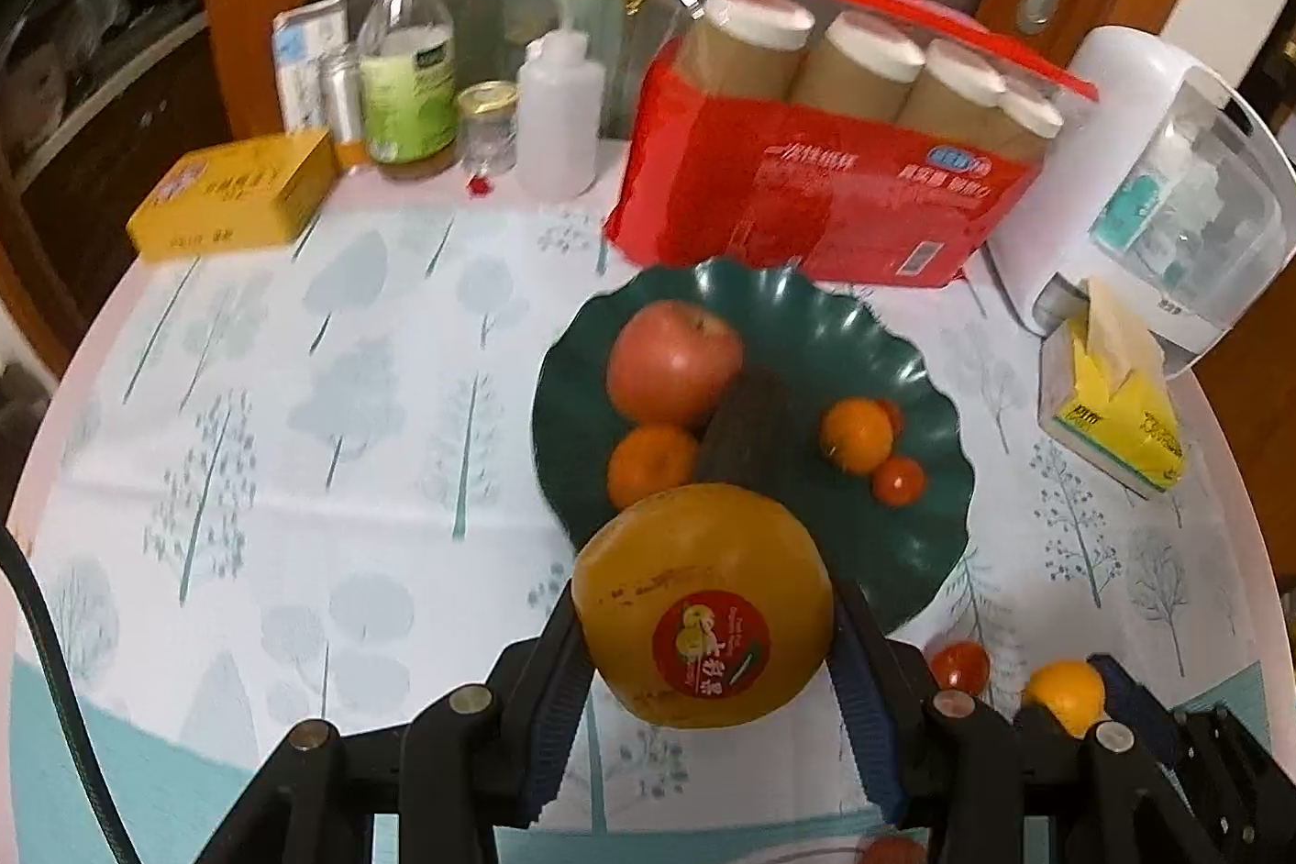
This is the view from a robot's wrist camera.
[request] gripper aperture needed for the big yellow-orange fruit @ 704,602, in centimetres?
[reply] It's about 4.7 cm across.
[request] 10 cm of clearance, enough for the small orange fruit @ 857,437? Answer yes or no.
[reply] yes
